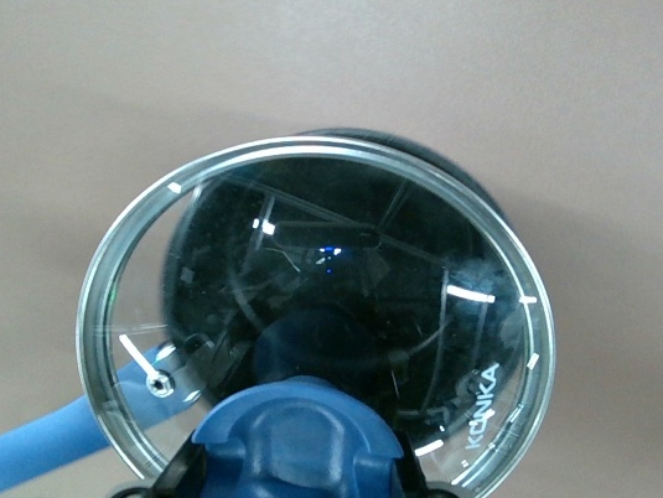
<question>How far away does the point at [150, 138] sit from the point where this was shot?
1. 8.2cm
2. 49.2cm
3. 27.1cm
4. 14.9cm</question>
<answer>3. 27.1cm</answer>
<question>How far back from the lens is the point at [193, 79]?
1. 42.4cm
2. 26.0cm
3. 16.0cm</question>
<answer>2. 26.0cm</answer>
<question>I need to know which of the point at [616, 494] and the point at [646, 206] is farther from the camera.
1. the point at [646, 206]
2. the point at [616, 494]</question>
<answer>2. the point at [616, 494]</answer>
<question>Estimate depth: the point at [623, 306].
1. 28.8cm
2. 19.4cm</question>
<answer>1. 28.8cm</answer>
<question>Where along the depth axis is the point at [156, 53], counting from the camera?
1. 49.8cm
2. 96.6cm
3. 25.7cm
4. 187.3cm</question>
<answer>3. 25.7cm</answer>
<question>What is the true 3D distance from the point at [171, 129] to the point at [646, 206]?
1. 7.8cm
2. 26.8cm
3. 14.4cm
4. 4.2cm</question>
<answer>2. 26.8cm</answer>
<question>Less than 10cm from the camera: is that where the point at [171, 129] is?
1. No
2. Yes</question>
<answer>1. No</answer>
